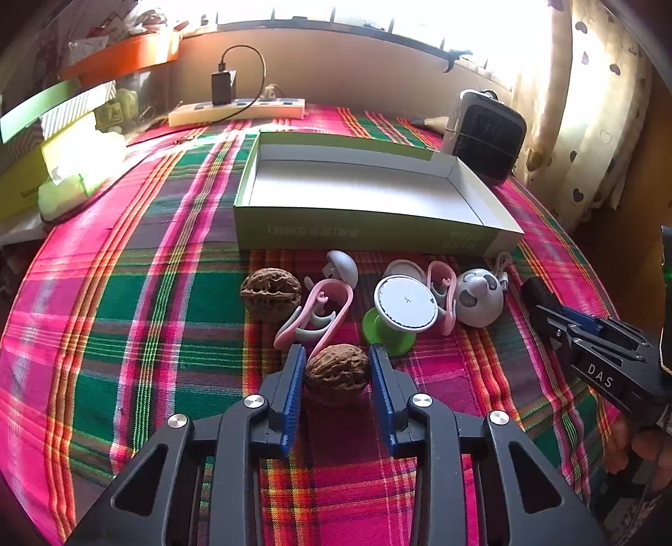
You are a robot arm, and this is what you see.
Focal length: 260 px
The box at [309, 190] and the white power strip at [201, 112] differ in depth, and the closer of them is the box.
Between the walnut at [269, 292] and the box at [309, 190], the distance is 134 millimeters.
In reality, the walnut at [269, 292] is 31 millimeters wide.
